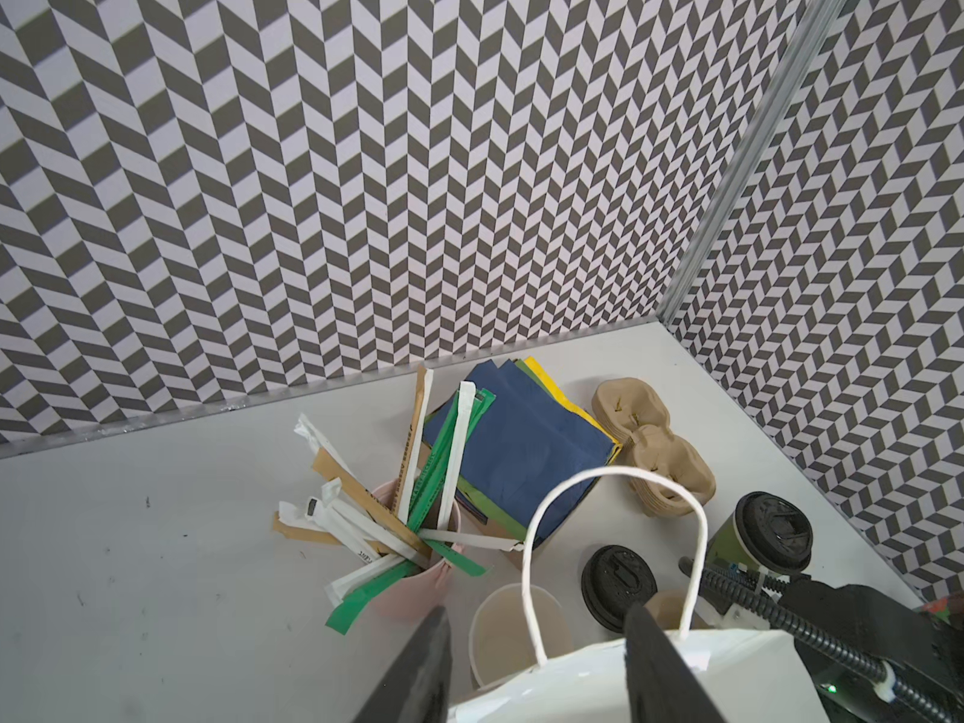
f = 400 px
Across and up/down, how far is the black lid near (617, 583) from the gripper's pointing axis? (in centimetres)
10.9 cm to the right and 31.0 cm down.
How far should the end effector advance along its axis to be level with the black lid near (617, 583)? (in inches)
10.2 in.
